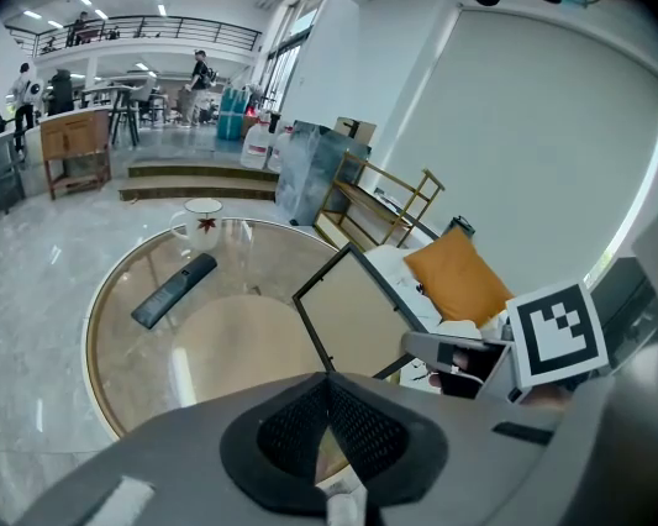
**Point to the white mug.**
(199, 219)

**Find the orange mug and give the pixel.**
Not in view.

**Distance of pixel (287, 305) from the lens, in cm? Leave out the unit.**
63.9

